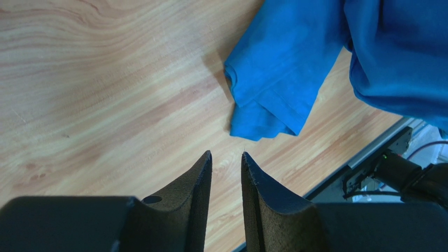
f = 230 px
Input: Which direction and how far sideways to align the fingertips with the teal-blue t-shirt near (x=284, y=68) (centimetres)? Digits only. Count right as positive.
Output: +5.7
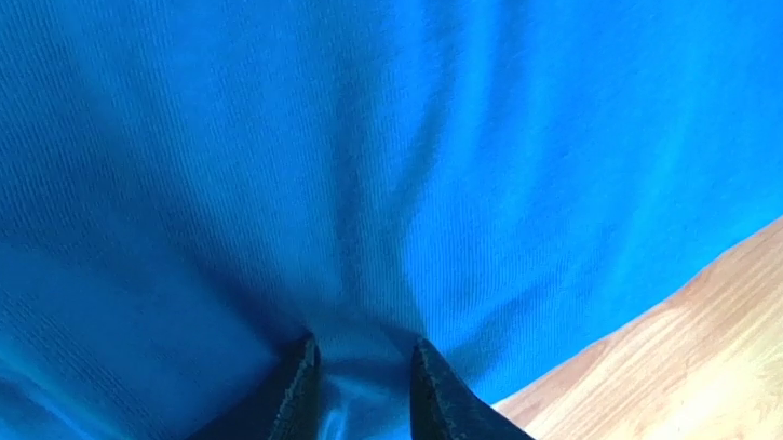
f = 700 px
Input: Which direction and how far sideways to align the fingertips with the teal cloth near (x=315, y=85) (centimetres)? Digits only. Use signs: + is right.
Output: -0.9
